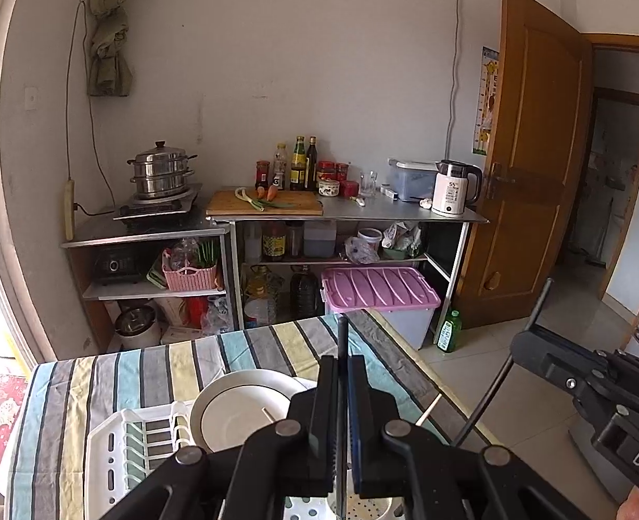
Depth check: is the point at (425, 69) in front of the white drying rack near (140, 444) from the camera's point of view?
No
Range to the perforated white cup near (364, 515) in m?
0.24
Could you estimate how far the white bowl near (239, 413) is from the camera in m?
0.36
